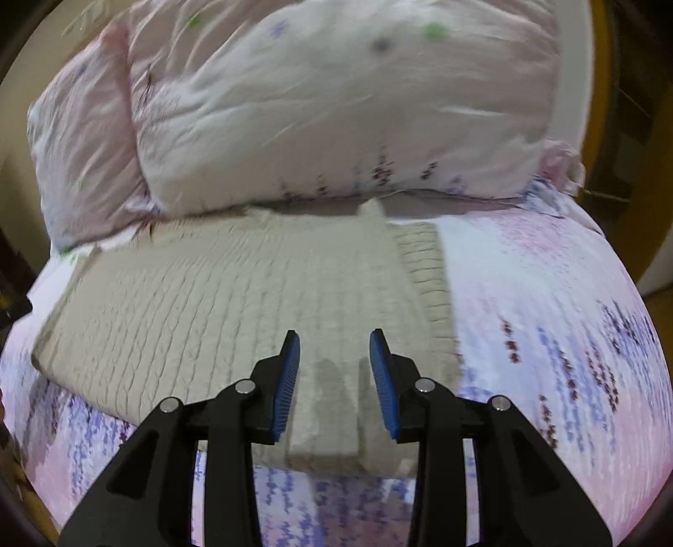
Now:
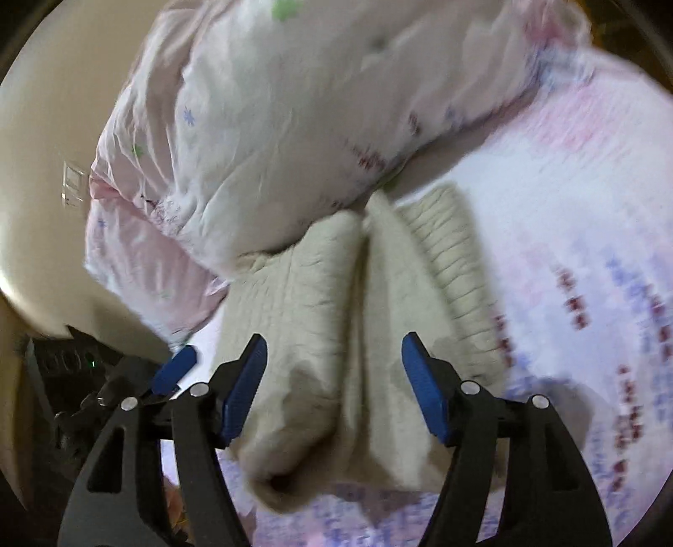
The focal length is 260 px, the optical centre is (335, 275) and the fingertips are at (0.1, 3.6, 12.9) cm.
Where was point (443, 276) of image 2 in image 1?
[419, 286]
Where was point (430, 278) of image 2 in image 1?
[408, 283]
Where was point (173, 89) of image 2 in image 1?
[287, 0]
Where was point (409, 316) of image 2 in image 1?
[382, 305]
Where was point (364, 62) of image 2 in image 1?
[446, 107]
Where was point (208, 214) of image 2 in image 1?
[206, 122]
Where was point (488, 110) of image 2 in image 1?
[482, 194]
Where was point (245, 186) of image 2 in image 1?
[270, 121]
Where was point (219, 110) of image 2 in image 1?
[317, 46]
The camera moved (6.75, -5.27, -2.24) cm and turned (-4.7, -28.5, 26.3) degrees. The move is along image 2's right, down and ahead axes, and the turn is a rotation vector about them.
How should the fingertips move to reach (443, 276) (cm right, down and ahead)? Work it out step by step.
In image 1: (419, 286)
Lens distortion: small
With the camera's turn undone = (419, 286) rotated by (4.7, 28.5, -26.3) degrees = (592, 175)
Parallax in x = 592 - 443 = 149 px
Pixels from centre = 592 - 335 = 257 px
Depth = (focal length × move right - pixels from centre × move ahead) / parallax = (260 × 6.75 - 257 × (-2.24)) / 149 = (1755 - (-575.68)) / 149 = 2330.68 / 149 = 15.6 cm
Right of the camera ≈ 7.0 cm
Down from the camera ≈ 0.0 cm
Offset = (right, down, depth) - fingertips = (7.0, 0.0, 15.6) - (0.1, 3.6, 12.9) = (6.9, -3.6, 2.7) cm
Between the fingers? no
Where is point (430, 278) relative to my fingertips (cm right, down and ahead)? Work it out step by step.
In image 1: (408, 283)
Lens distortion: small
With the camera's turn undone = (408, 283) rotated by (4.7, 28.5, -26.3) degrees = (571, 180)
Parallax in x = 571 - 430 = 141 px
Pixels from centre = 571 - 335 = 236 px
Depth = (focal length × move right - pixels from centre × move ahead) / parallax = (260 × 6.75 - 236 × (-2.24)) / 141 = (1755 - (-528.64)) / 141 = 2283.64 / 141 = 16.2 cm
Right of the camera ≈ 6.2 cm
Down from the camera ≈ 0.2 cm
Offset = (right, down, depth) - fingertips = (6.2, 0.2, 16.2) - (0.1, 3.6, 12.9) = (6.1, -3.4, 3.3) cm
Between the fingers? no
